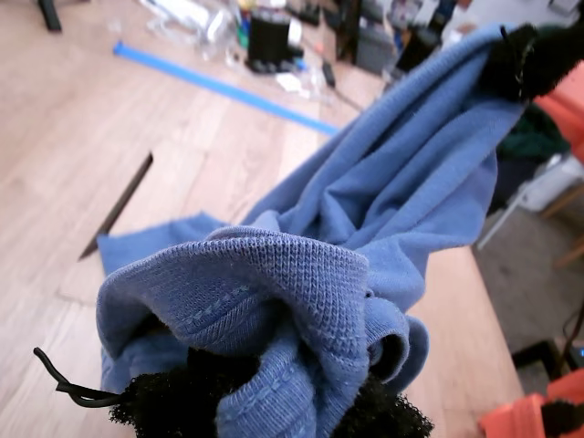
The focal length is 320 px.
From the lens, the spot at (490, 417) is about 362 millimeters away.
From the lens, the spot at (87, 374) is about 304 millimeters away.
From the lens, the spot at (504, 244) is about 1835 millimeters away.
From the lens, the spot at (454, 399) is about 395 millimeters away.
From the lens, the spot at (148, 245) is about 399 millimeters away.
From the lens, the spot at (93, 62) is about 613 millimeters away.
